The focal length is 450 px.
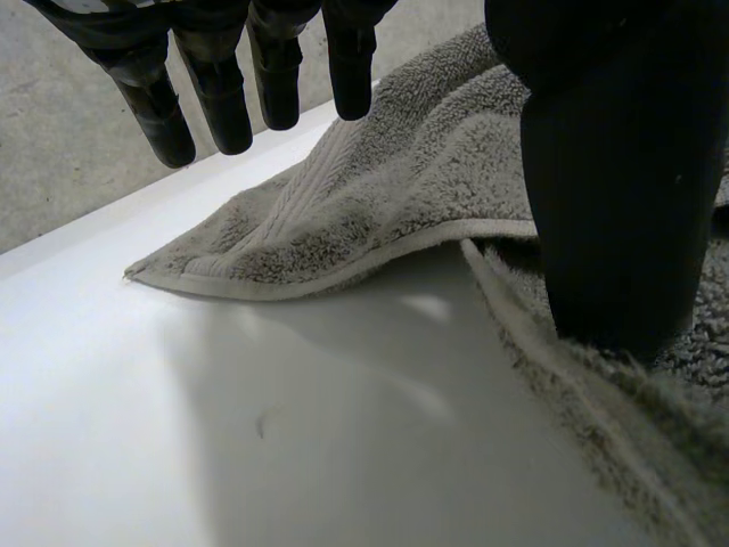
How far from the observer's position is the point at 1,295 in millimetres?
347

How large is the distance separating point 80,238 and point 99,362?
29.5 cm

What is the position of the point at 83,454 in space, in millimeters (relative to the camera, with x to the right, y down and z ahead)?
(-94, 59, 148)

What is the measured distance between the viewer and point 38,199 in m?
0.51

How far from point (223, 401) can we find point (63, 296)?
212mm

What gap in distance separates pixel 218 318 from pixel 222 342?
2.0 centimetres

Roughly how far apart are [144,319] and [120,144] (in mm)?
410

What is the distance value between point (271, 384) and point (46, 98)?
520 mm

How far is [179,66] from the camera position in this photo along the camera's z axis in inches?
21.55

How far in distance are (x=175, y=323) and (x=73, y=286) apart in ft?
0.49

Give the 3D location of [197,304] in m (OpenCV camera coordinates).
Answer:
(-0.080, 0.013, 0.214)

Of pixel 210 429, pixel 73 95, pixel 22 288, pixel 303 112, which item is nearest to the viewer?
pixel 210 429

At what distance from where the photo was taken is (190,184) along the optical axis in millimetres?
484

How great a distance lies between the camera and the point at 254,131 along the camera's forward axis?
24.32 inches

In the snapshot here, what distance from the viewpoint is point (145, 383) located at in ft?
0.56

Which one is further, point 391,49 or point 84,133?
point 391,49

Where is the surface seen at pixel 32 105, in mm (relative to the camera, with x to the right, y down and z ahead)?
(-362, -187, 482)

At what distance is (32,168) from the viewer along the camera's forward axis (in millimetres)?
496

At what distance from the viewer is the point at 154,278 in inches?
9.71

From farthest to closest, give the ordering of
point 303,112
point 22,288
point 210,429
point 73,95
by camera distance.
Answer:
point 303,112 → point 73,95 → point 22,288 → point 210,429

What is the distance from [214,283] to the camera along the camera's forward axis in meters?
0.21

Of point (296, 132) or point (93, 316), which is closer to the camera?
point (93, 316)

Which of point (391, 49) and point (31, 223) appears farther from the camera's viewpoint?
point (391, 49)
